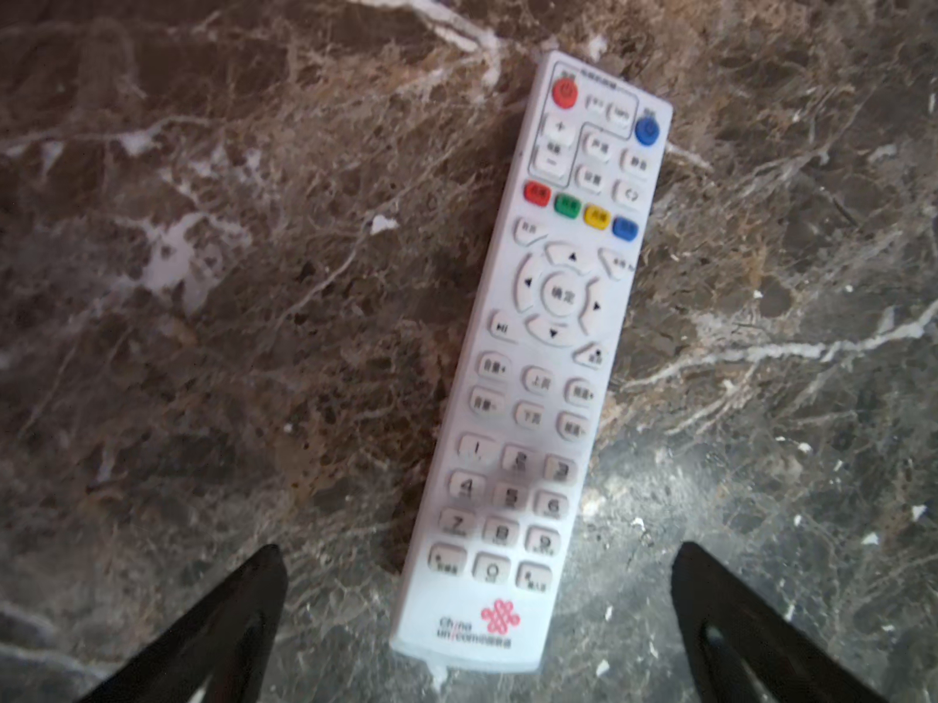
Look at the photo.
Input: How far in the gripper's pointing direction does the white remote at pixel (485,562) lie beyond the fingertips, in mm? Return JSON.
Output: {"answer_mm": 19}
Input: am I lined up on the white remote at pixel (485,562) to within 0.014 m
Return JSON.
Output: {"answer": false}
